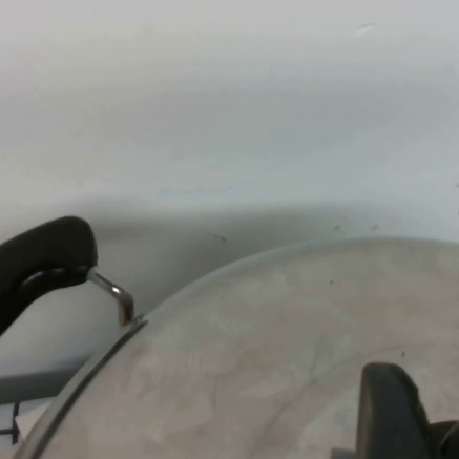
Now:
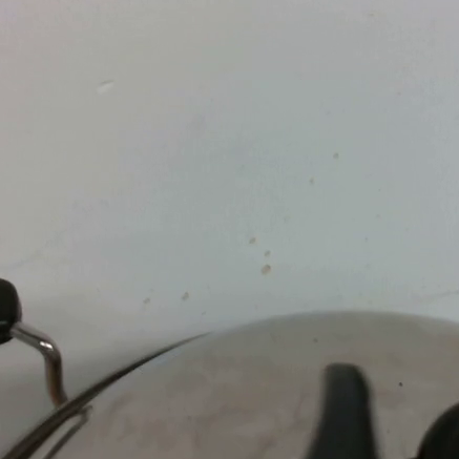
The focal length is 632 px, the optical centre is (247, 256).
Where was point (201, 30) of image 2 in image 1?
out of view
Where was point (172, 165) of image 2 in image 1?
[405, 110]
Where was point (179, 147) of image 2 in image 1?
[418, 93]
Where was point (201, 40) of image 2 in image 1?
out of view
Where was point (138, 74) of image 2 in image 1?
[402, 18]
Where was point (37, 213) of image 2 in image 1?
[260, 145]
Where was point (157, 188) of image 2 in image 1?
[381, 130]
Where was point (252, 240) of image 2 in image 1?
out of view
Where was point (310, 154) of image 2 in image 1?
out of view
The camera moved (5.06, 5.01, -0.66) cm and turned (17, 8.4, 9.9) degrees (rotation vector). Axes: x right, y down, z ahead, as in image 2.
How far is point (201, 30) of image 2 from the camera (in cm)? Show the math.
Match in image 1: out of view, so can't triangulate
Depth by eye ≈ 23.7 cm
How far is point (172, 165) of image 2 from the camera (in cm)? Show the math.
Match in image 1: (405, 110)
Lens distortion: small
Without the rotation = (405, 110) rotated by (-17, -8.4, -9.9) degrees = (296, 285)
Parallax in x = 296 - 172 = 124 px
Pixels from centre = 296 - 247 = 49 px
Depth = (focal length · move right - pixels from centre · move ahead) / parallax = (632 · 5.06 - 49 · (-0.66)) / 124 = (3197.92 - (-32.34)) / 124 = 3230.26 / 124 = 26.1 cm
